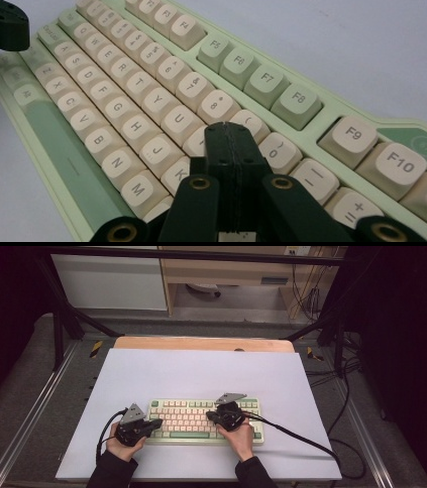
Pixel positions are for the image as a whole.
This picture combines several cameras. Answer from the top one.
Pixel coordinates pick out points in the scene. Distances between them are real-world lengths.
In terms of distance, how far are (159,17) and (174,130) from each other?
8.6 centimetres

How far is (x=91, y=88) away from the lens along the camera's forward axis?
15.0 centimetres

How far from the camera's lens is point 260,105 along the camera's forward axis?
13.2 centimetres

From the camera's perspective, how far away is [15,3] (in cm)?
27.2

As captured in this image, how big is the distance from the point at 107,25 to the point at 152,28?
0.034 meters

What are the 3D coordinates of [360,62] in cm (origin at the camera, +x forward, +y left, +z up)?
(17.5, -10.1, 4.0)

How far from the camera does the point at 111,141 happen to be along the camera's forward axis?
130 mm

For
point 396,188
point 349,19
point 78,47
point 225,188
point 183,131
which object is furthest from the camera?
point 349,19

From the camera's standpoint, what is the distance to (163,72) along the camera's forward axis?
14.5 cm

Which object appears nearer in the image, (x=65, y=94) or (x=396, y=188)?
(x=396, y=188)

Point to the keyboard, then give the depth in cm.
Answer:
(133, 104), 14.2 cm

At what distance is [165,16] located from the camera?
165 millimetres

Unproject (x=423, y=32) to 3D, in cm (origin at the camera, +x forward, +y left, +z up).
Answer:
(18.2, -14.8, 6.2)

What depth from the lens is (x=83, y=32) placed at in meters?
0.179

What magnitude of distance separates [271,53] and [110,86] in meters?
0.117

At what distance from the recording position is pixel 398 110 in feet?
0.501

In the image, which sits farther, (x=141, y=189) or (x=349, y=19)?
(x=349, y=19)
